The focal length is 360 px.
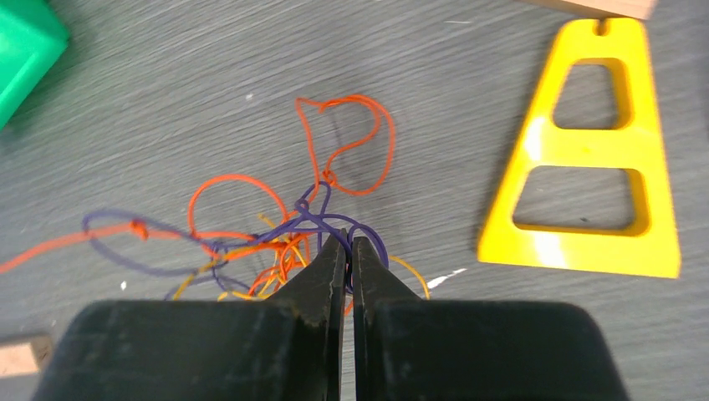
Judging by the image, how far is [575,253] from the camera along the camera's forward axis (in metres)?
0.187

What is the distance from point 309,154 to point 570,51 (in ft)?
0.488

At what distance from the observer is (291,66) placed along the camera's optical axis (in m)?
0.219

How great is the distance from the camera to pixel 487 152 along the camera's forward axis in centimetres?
20.3

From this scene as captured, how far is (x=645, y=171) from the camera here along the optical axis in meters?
0.174

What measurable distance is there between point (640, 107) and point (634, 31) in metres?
0.035

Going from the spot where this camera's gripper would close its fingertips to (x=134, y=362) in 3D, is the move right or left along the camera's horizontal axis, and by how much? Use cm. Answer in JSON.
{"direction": "left", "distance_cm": 1.6}

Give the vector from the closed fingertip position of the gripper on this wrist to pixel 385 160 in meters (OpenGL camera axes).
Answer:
(0.020, 0.041, -0.066)

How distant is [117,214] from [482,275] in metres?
0.256

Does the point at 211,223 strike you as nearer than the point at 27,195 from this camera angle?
Yes

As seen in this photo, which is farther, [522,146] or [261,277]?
[261,277]

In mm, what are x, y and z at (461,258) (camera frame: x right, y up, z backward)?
(62, -34, -214)

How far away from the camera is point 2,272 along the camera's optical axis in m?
0.293

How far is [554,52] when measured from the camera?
17.5 cm

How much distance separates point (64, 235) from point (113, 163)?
75 millimetres

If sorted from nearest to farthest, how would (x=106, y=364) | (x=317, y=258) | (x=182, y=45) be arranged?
(x=106, y=364) < (x=317, y=258) < (x=182, y=45)

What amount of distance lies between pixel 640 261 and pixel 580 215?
35 mm

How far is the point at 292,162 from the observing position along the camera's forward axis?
0.228m

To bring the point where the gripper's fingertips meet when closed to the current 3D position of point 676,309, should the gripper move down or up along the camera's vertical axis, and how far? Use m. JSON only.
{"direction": "down", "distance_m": 0.042}

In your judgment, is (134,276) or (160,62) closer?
(160,62)

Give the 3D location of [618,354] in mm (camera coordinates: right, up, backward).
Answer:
(149, -87, -204)

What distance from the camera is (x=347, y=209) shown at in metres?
0.225

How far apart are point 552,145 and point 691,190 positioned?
78mm

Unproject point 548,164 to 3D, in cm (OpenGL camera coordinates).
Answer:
(10.5, 2.0, -19.6)

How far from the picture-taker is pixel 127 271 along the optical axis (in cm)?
26.7

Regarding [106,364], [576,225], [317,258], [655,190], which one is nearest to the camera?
[106,364]

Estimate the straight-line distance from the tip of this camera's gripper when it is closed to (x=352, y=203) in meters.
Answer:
0.076
